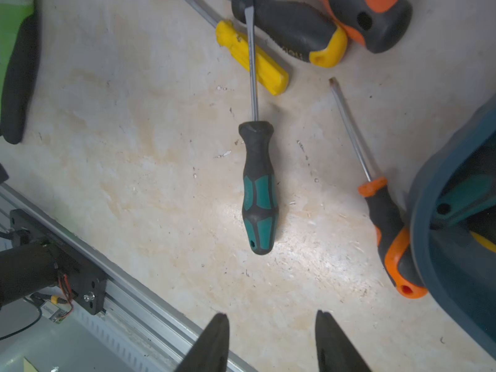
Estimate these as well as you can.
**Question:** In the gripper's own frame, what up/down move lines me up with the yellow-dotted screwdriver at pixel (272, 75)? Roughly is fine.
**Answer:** 9 centimeters up

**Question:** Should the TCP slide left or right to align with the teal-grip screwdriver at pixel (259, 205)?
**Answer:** Left

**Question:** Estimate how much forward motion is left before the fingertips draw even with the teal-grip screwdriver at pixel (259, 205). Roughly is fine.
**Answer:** About 7 centimeters

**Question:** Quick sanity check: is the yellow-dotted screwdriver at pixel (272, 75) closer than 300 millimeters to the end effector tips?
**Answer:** Yes

